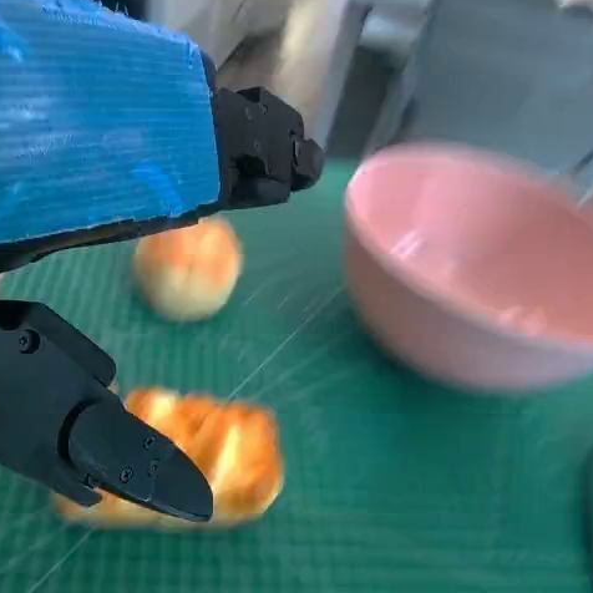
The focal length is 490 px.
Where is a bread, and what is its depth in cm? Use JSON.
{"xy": [187, 268], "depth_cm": 30.9}
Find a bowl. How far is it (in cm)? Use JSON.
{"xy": [490, 280], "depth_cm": 38.4}
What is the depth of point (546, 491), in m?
0.28
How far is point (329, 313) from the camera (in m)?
0.35
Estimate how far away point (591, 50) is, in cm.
90.8
